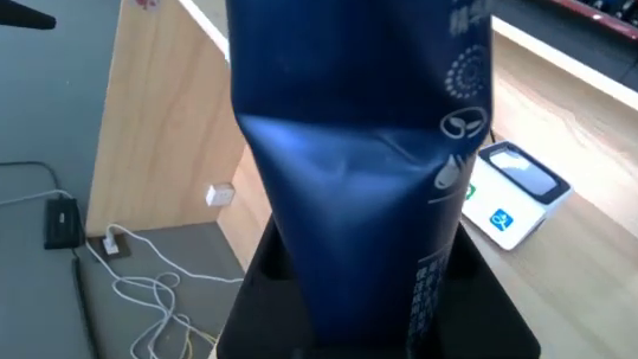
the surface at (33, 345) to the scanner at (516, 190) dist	127 cm
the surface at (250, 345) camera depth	7 cm
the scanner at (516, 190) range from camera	33 cm
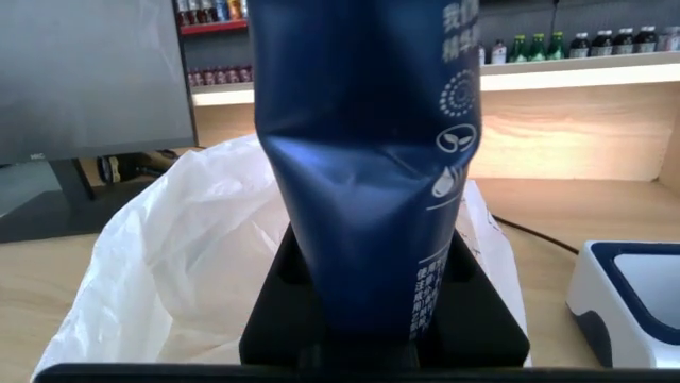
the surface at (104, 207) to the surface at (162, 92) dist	24 cm
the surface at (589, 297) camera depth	28 cm
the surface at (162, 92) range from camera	52 cm
